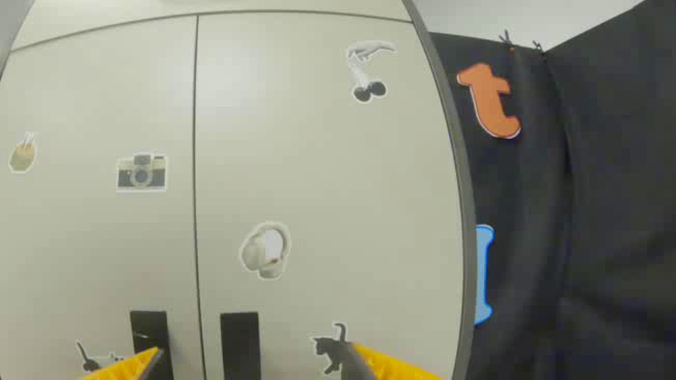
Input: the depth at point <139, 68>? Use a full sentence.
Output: Seen from the camera, point <139, 68> lies at a depth of 0.278 meters.
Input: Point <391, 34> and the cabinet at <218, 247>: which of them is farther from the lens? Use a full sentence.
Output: Ranking point <391, 34> and the cabinet at <218, 247> by depth, the farther comes out as point <391, 34>.
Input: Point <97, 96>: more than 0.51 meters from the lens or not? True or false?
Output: false
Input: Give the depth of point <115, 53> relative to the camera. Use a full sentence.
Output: Point <115, 53> appears at a camera distance of 0.277 meters.
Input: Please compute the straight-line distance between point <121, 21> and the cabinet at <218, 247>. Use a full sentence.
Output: In the real scene, point <121, 21> and the cabinet at <218, 247> are separated by 0.327 meters, point to point.
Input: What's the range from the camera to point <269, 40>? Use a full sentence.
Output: From where the picture was taken, point <269, 40> is about 0.321 meters away.
